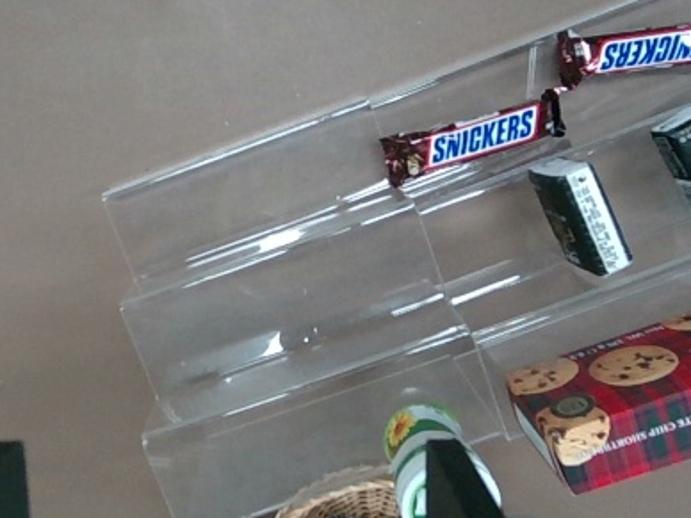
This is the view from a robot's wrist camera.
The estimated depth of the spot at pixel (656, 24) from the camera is 574 mm.
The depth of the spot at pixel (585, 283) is 589 mm.
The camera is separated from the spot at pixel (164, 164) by 563 mm.
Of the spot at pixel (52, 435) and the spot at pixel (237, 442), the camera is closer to the spot at pixel (237, 442).
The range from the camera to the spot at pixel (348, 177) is 577 mm.
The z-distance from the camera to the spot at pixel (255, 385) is 570 mm.
